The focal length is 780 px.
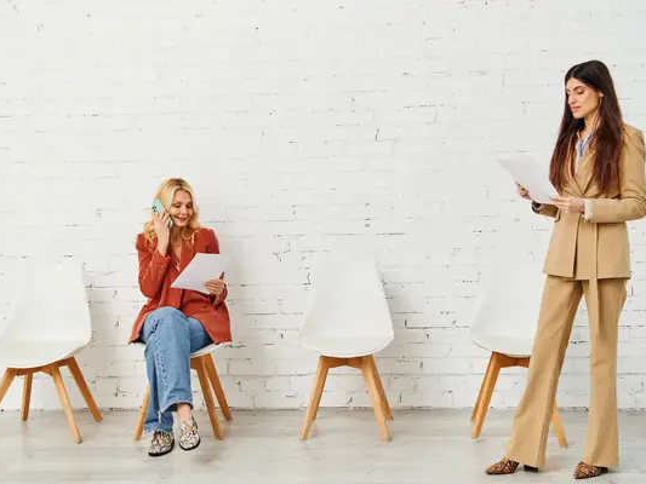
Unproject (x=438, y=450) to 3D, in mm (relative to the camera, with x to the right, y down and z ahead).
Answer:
(474, 861, 3232)

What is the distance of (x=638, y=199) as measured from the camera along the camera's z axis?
108 inches

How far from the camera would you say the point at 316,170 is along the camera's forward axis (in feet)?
12.7

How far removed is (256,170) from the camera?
12.7 ft

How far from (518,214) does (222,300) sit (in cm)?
150

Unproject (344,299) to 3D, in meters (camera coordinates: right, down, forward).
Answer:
(0.10, 0.27, 3.74)

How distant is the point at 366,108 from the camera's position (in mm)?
3847

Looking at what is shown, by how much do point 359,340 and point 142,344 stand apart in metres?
0.97

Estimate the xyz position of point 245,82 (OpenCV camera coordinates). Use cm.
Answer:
(-38, -79, 386)

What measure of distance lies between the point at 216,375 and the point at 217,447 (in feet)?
1.38

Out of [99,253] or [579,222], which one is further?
[99,253]

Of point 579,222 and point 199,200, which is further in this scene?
point 199,200

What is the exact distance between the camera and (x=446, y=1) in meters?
3.80

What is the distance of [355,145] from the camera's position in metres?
3.86

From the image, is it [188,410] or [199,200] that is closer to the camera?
[188,410]

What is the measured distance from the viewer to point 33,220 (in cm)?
393

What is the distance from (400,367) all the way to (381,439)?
565mm

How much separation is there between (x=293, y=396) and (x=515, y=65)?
1.95 m

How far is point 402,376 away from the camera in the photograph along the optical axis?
3891 millimetres

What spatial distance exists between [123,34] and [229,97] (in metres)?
0.62

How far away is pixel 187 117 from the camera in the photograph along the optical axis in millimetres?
3883
